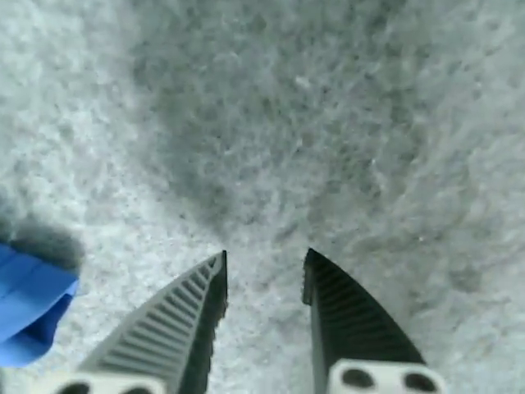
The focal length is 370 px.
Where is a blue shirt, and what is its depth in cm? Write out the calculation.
Pixel: (24, 312)
Edges: (39, 258), (39, 357)
Span in the image = 357 − 258 = 99 px
Physical span ≈ 3.1 cm
Depth = focal length × physical span / span in the image = 370 × 3.1 / 99 = 11.6 cm
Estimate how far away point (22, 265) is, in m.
0.109
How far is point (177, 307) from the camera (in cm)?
9.7
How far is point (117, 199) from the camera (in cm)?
11.2
